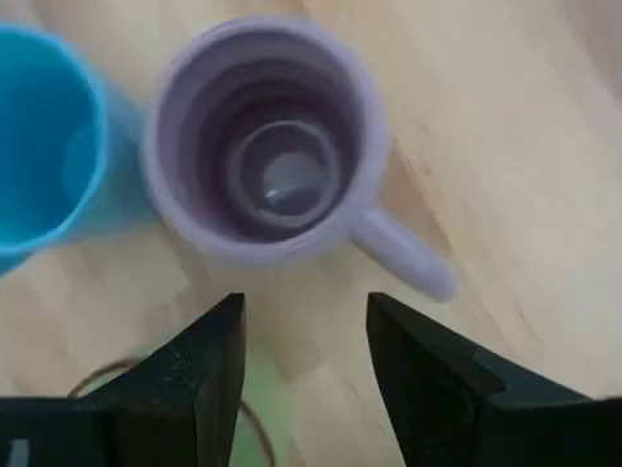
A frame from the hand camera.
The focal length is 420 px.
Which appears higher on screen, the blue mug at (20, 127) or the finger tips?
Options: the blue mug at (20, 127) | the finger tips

the blue mug at (20, 127)

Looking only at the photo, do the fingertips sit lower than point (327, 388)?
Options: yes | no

no

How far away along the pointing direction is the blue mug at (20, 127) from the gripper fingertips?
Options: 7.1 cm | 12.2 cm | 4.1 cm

12.2 cm

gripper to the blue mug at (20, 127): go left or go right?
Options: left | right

left

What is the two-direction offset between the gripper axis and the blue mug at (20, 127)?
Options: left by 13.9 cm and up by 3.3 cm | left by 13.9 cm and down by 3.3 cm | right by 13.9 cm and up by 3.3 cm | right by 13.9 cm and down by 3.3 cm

left by 13.9 cm and up by 3.3 cm

